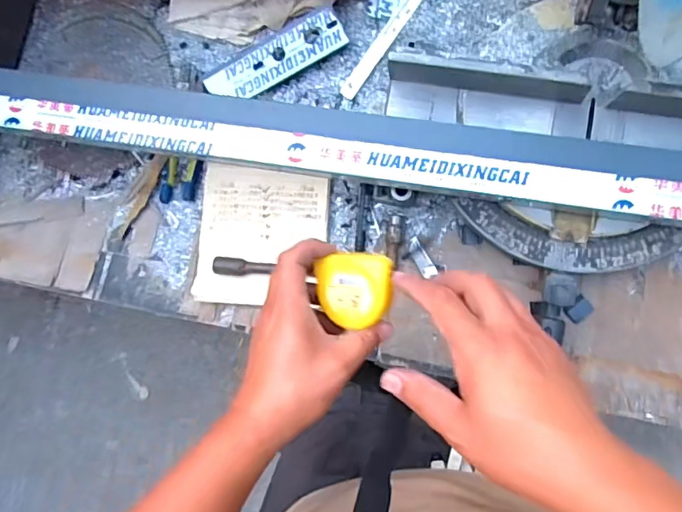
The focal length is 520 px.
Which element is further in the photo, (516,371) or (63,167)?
(63,167)

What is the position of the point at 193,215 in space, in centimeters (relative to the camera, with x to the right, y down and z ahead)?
(-20.6, -5.8, 75.2)

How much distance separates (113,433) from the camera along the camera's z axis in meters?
1.472

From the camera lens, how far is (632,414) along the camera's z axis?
0.630 metres

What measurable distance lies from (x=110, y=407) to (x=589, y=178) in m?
1.377

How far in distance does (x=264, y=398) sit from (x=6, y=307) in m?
1.373

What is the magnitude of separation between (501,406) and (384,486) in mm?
141

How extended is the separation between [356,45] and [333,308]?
16.74 inches

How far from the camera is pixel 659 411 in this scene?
2.047 feet

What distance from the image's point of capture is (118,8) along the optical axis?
2.619ft

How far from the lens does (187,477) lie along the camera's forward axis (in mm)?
390

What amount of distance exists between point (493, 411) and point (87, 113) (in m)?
0.576

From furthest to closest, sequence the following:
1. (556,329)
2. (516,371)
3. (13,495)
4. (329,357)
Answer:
(13,495) > (556,329) > (329,357) > (516,371)

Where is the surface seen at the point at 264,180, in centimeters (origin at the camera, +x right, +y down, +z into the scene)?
(-10.2, -10.4, 71.7)

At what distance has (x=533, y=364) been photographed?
1.090ft

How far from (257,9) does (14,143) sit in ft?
1.361

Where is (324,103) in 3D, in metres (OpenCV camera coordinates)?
(-0.021, -0.214, 0.725)

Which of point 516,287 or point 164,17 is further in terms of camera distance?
point 164,17

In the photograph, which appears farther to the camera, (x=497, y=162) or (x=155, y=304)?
(x=155, y=304)

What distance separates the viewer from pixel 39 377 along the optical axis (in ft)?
4.935

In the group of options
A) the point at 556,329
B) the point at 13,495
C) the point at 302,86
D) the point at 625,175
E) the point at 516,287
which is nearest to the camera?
the point at 625,175

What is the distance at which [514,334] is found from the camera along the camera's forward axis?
1.149 ft

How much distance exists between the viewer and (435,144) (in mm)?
589
